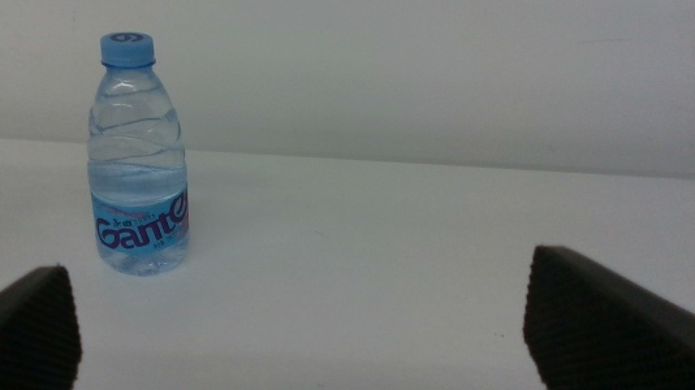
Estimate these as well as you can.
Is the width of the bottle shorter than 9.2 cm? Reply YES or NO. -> YES
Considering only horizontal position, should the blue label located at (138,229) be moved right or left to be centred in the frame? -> Right
